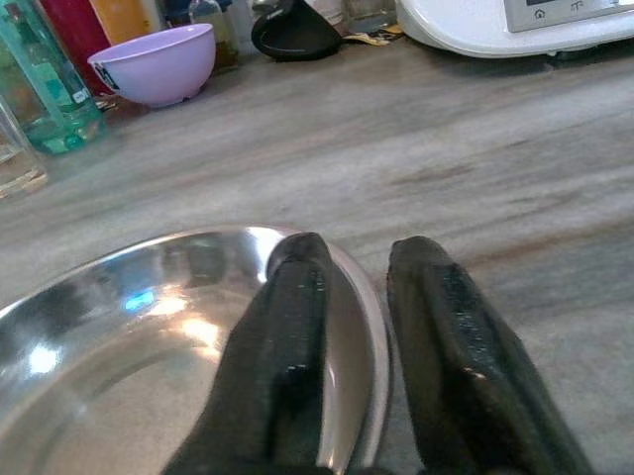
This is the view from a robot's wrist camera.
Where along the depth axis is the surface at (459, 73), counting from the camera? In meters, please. 0.333 m
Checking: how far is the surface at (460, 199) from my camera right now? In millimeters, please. 191 mm
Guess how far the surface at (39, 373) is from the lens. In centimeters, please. 15.8 cm
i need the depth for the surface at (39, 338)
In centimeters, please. 16.3 cm
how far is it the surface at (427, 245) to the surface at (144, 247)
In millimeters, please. 130 mm
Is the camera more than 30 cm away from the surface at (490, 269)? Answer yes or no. No
